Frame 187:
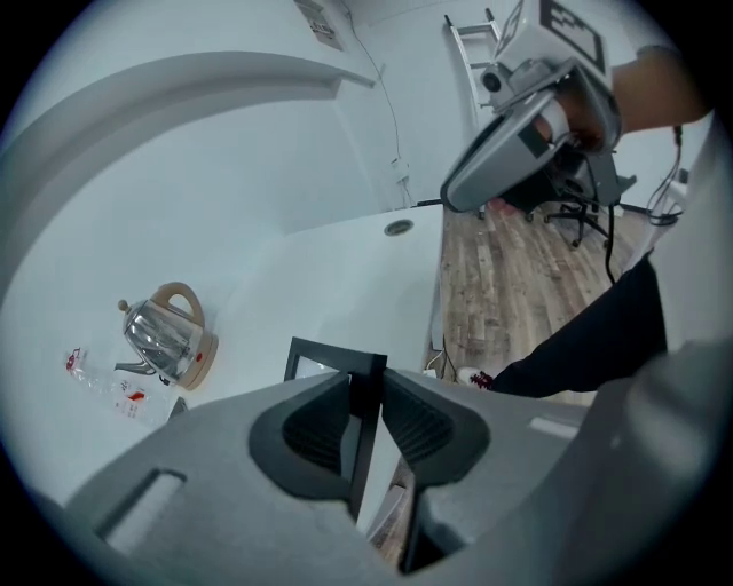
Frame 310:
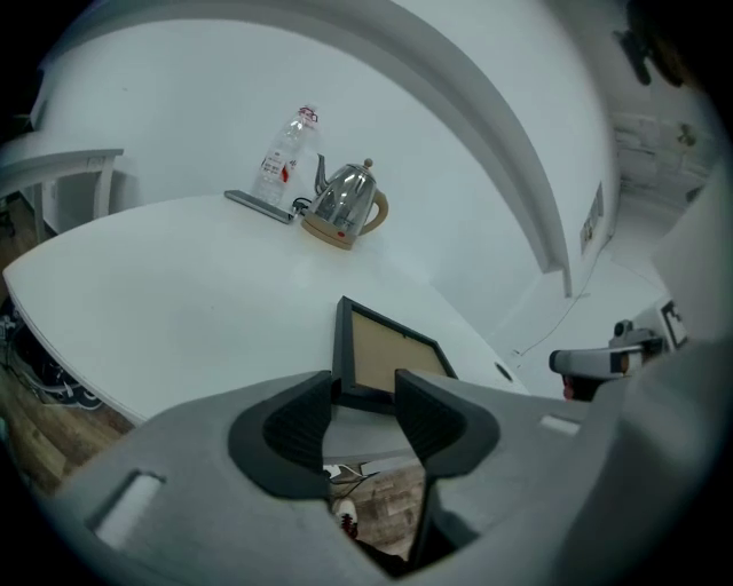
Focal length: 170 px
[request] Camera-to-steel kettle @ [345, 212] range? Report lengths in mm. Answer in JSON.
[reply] {"value_mm": 407}
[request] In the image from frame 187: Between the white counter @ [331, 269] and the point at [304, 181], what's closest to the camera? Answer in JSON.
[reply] {"value": "white counter @ [331, 269]"}
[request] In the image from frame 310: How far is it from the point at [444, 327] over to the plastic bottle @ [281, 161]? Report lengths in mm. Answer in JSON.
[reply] {"value_mm": 597}
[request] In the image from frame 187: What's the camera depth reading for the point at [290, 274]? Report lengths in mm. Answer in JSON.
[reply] {"value_mm": 401}
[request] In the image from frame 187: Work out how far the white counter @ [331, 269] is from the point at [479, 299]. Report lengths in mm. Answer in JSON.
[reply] {"value_mm": 1067}
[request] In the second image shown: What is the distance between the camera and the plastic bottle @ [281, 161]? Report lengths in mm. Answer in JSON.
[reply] {"value_mm": 377}
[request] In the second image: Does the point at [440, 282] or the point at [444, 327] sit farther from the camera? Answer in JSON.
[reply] {"value": "point at [440, 282]"}
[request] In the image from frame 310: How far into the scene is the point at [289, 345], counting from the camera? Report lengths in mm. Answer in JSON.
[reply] {"value_mm": 128}
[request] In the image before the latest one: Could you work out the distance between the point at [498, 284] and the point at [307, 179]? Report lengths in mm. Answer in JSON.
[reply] {"value_mm": 1348}
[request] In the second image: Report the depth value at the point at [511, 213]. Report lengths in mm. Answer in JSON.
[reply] {"value_mm": 703}
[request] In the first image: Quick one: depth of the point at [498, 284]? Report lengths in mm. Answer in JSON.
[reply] {"value_mm": 1038}
